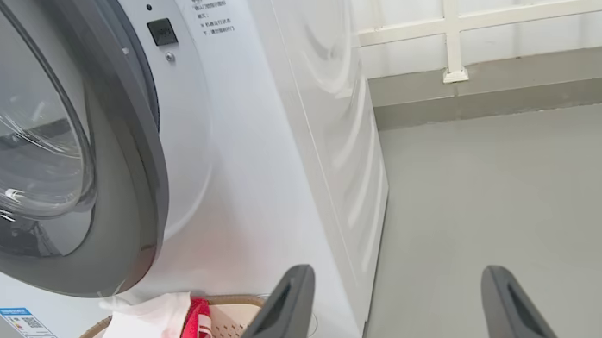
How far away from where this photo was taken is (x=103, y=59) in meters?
0.373

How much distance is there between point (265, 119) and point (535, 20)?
1011mm

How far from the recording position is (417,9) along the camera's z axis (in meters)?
1.218

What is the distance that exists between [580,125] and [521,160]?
20.9 cm

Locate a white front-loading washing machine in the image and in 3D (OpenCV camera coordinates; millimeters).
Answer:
[264,114], at (-35, -54, 446)

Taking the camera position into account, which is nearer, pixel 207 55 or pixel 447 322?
pixel 207 55

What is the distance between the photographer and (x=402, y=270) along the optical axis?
731 mm

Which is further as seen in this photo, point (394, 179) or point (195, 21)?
point (394, 179)

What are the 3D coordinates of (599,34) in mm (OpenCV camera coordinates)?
(893, -416, 1165)

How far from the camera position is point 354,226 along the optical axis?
2.088 ft

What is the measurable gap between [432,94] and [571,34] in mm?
490

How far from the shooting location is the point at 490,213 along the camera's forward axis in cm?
78.3

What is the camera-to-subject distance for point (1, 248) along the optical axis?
0.589 m

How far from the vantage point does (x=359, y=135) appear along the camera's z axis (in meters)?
0.725

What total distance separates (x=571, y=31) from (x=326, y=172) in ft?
3.601

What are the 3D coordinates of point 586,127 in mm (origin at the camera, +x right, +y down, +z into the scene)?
(685, -107, 930)

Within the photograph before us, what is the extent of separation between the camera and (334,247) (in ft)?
1.765

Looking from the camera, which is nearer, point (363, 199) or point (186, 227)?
point (186, 227)
